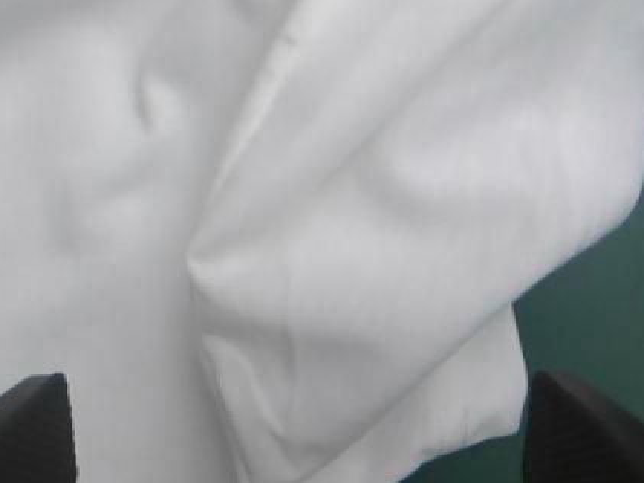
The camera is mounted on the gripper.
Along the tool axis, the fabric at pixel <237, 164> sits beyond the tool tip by 6.0 cm.
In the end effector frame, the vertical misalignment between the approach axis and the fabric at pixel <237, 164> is 2.7 cm up.
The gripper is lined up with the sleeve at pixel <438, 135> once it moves 3.2 cm right and 3.4 cm up.
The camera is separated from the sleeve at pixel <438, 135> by 16.7 cm.
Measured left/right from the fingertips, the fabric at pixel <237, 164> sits 1.2 cm left.
